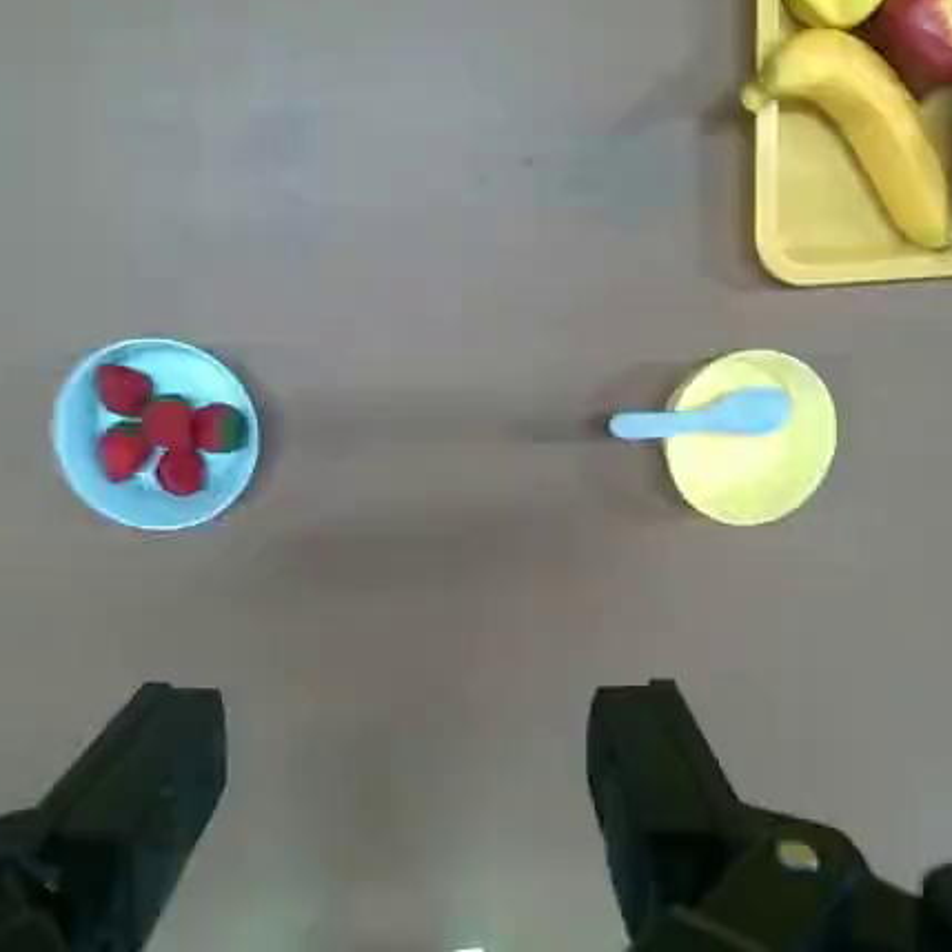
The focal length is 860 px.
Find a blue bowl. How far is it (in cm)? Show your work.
Position in the image: (183, 369)
Edges: (52, 434), (258, 434)
Span in pixels = 258 - 52 = 206 px
Actual span ≈ 12.1 cm
Distance = focal length × actual span / span in pixels = 860 × 12.1 / 206 = 50.5 cm
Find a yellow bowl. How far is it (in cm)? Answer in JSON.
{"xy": [744, 480], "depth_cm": 60.2}
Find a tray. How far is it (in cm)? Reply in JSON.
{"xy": [824, 231], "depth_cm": 59.1}
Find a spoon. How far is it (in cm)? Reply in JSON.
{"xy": [760, 409], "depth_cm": 58.8}
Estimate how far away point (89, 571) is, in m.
0.578
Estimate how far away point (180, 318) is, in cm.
55.2
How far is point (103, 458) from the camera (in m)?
0.530
